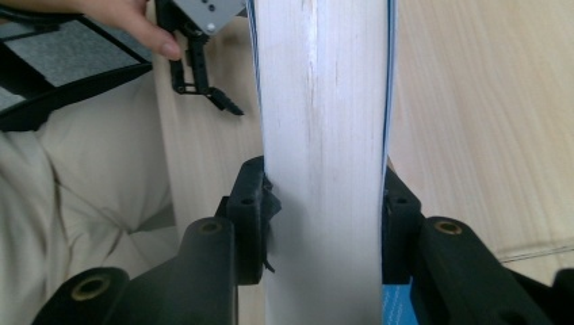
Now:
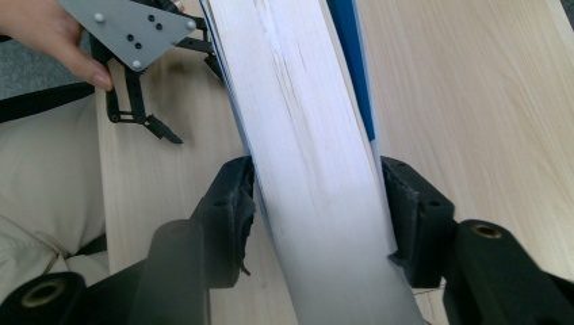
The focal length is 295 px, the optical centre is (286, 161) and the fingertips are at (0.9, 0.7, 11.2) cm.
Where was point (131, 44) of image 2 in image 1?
[205, 5]
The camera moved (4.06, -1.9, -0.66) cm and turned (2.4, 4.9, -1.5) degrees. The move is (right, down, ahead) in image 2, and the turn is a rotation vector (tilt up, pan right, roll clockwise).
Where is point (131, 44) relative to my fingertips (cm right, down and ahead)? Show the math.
Same point in image 1: (205, 5)
Lens distortion: small
With the camera's turn undone = (205, 5) rotated by (-2.4, -4.9, 1.5) degrees = (183, 14)
Parallax in x = 183 - 131 = 52 px
Pixels from centre = 183 - 286 = -103 px
Depth = (focal length * move right - pixels from centre * move ahead) / parallax = (295 * 4.06 - (-103) * (-0.66)) / 52 = (1197.7 - 67.98) / 52 = 1129.72 / 52 = 21.7 cm
Right of the camera: about -11.5 cm
Down from the camera: about -8.8 cm
From the fingertips = (right, down, depth) - fingertips = (-11.5, -8.8, 21.7) - (0.9, 0.7, 11.2) = (-12.4, -9.5, 10.5) cm
Would the fingertips close on that exact spot? no
